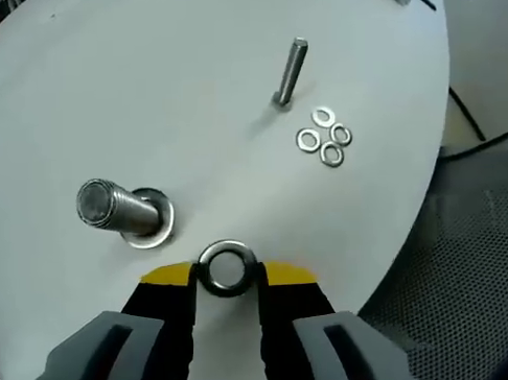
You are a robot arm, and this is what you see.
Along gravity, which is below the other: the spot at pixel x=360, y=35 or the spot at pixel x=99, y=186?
The spot at pixel x=360, y=35 is lower.
